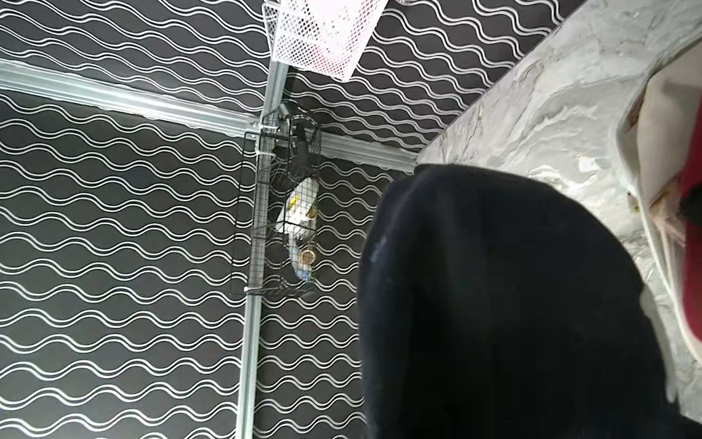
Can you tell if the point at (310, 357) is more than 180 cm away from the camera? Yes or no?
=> No.
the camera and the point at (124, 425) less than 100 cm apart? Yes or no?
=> Yes.
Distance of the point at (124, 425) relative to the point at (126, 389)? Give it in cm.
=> 5.8 cm.
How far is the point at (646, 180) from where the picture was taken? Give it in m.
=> 0.260 m.
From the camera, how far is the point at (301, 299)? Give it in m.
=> 0.820 m.
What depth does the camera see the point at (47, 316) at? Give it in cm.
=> 66.4 cm.
